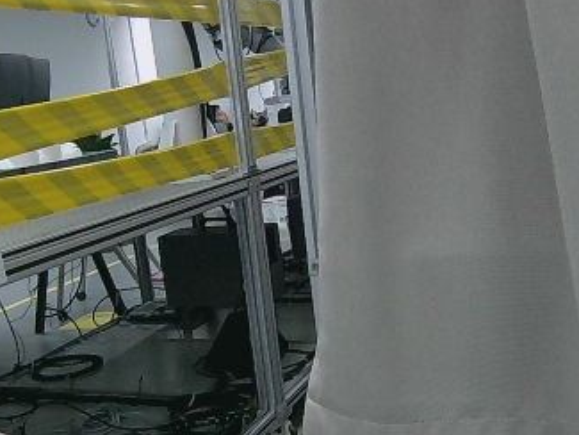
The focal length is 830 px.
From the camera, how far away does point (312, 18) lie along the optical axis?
903 millimetres

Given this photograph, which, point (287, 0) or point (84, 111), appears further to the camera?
point (84, 111)

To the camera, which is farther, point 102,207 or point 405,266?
point 102,207

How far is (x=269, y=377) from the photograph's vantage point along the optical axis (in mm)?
2269

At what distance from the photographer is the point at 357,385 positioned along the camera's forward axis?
93.1 centimetres

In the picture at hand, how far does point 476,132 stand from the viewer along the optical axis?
0.897 metres

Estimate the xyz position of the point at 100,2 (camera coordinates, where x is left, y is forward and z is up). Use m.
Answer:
(0.393, 1.730, 0.446)

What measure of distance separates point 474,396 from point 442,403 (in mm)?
36

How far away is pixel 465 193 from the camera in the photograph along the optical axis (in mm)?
902

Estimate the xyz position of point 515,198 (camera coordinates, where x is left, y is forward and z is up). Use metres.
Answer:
(-0.237, 0.887, 0.019)

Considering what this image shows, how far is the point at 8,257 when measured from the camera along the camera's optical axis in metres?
1.360

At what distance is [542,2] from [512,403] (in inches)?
16.75

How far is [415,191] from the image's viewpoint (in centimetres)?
91.4

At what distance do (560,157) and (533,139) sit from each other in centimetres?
10.5

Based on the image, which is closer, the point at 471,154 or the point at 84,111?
the point at 471,154

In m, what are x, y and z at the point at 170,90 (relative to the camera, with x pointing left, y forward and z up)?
(0.283, 1.968, 0.301)

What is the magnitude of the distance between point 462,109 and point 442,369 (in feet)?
0.934

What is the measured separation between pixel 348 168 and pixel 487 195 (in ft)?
0.490

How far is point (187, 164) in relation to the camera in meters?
2.033

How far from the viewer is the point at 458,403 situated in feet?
3.043

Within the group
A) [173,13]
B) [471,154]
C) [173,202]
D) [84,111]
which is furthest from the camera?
[173,13]

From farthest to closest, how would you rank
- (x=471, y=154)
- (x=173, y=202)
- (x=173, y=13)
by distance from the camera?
1. (x=173, y=13)
2. (x=173, y=202)
3. (x=471, y=154)

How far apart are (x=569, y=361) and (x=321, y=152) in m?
0.339
